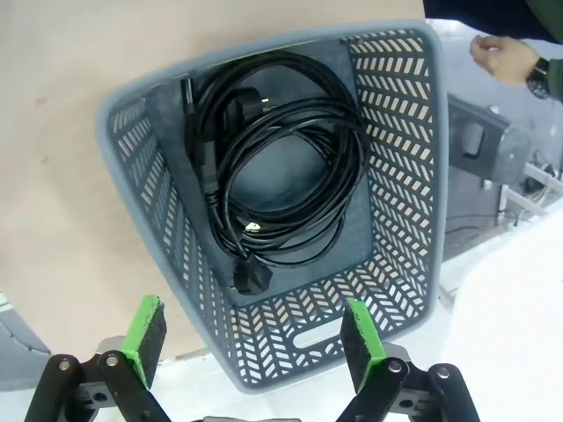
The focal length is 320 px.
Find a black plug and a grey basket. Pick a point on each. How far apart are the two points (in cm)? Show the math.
Black plug: pixel (252, 276), depth ≈ 33.1 cm
Grey basket: pixel (393, 61), depth ≈ 22.6 cm
Offset in the image plane ≈ 22.3 cm
Depth offset = 33.1 − 22.6 = 10.5 cm
Straight-line distance = √(offset in the image plane² + depth offset²) = √(22.3² + 10.5²) = 24.6 cm
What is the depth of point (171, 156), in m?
0.283
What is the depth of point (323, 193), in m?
0.323
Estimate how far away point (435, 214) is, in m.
0.255
